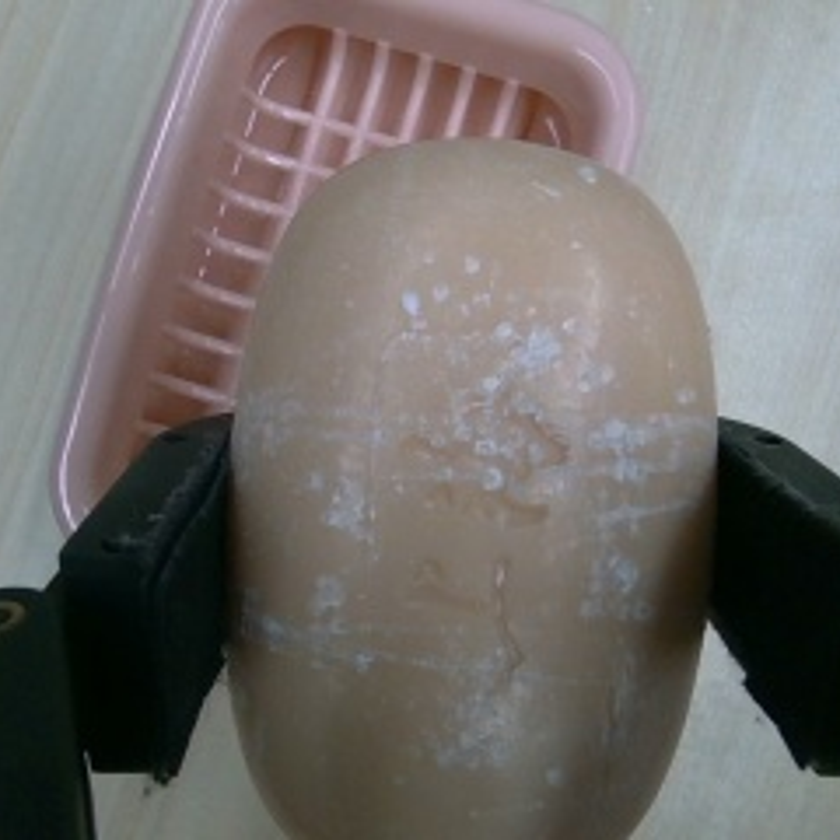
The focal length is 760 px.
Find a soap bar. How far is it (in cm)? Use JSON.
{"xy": [474, 439], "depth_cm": 7.3}
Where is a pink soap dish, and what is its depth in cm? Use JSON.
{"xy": [316, 82], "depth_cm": 15.3}
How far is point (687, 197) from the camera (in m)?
0.166
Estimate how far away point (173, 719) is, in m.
0.071
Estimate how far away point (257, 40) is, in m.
0.143
